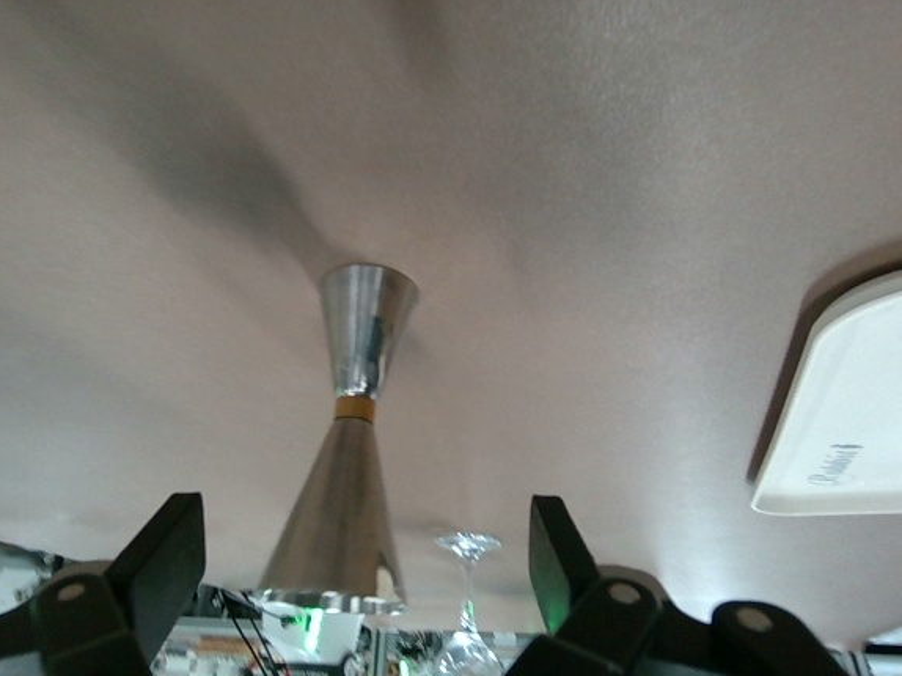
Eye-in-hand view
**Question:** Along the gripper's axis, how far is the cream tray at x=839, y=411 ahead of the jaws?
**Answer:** 14.5 cm

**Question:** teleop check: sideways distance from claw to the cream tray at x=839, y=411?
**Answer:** 23.3 cm to the right

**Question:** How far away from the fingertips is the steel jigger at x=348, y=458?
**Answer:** 3.6 cm

